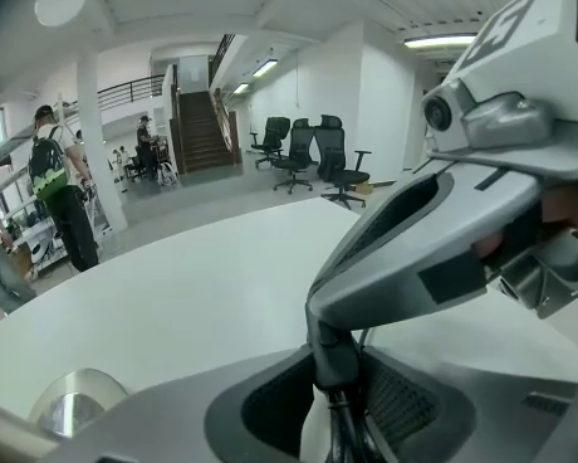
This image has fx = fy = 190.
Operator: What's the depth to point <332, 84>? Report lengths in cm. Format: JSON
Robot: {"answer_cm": 287.4}
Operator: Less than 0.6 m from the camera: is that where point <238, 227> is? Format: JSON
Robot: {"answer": true}
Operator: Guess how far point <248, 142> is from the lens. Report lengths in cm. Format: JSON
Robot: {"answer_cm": 559.9}
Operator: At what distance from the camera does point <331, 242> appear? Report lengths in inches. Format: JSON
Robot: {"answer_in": 10.2}
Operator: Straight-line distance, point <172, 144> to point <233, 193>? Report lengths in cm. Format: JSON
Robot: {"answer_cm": 216.8}
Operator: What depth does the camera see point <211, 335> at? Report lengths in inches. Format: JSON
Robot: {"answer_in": 5.9}
